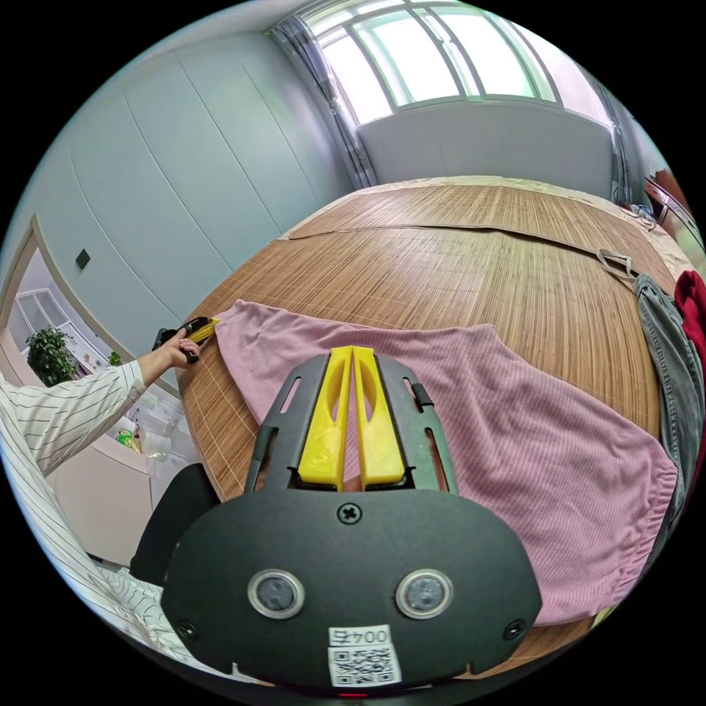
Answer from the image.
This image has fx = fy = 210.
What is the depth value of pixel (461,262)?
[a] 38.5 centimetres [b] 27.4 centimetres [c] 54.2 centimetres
a
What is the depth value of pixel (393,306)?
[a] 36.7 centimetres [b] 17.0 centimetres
a
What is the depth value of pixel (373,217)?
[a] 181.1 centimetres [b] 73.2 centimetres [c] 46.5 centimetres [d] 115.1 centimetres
b
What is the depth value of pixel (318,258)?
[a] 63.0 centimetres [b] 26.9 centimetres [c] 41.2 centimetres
a
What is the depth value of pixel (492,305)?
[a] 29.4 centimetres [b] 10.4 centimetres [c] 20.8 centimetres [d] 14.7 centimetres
a
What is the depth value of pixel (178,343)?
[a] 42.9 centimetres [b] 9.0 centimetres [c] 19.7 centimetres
a
